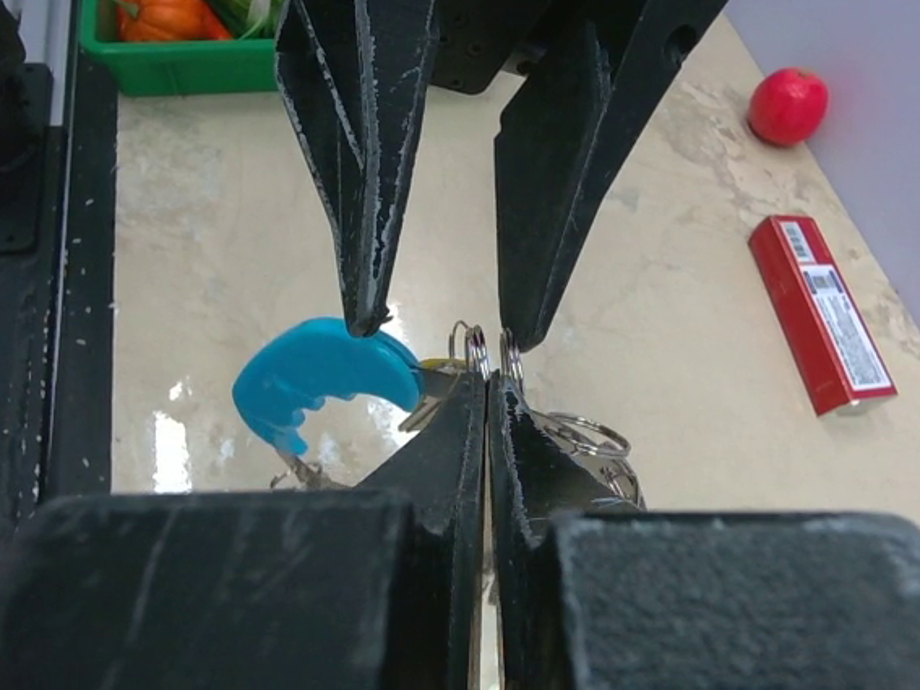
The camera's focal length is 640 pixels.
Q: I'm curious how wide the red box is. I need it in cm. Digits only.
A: 6.3
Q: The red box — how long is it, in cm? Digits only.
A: 19.0
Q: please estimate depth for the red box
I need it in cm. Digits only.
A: 52.5
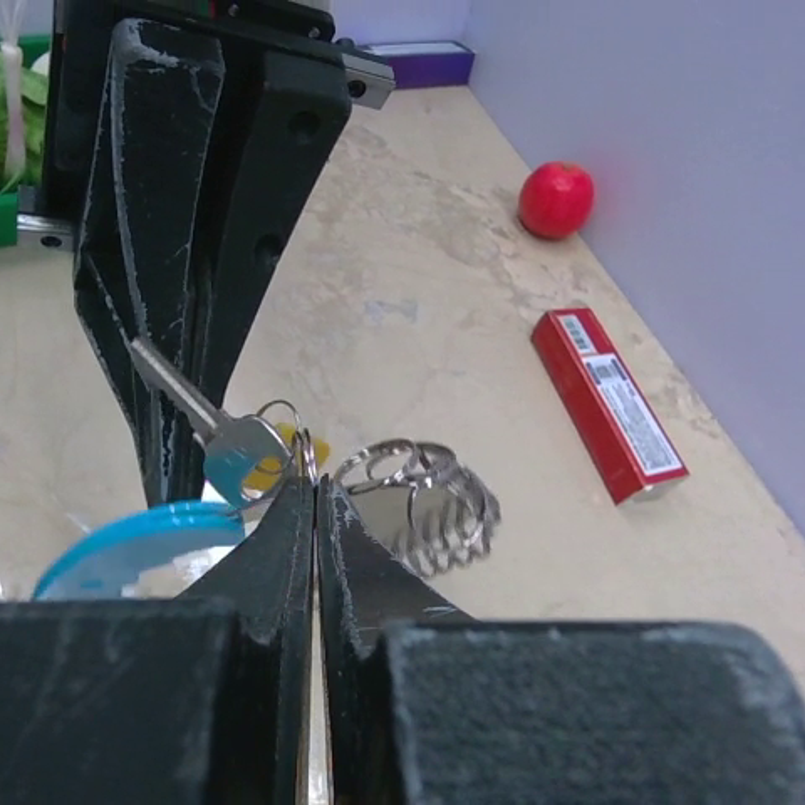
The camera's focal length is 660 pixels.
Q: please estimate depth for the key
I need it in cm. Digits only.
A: 15.9
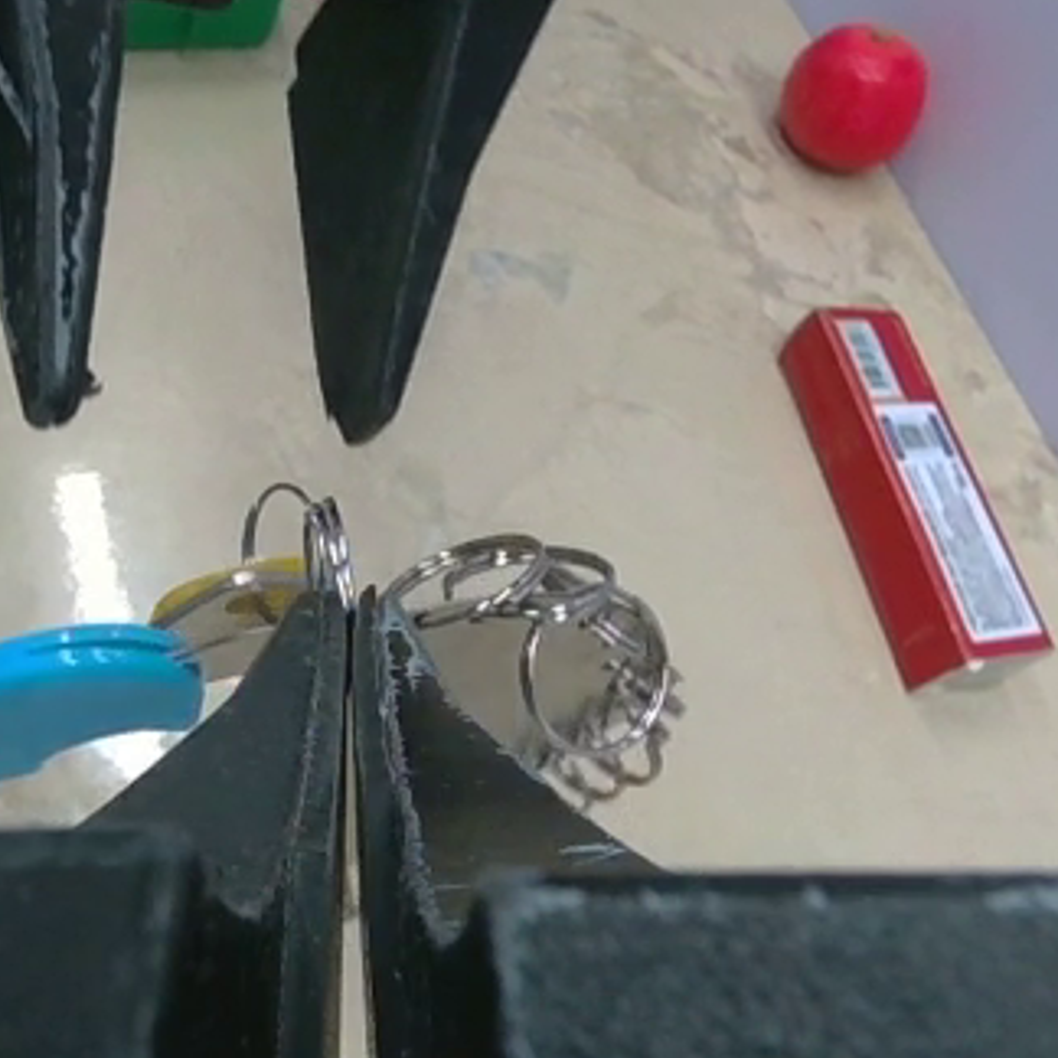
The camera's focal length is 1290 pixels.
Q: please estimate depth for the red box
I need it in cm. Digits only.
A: 55.5
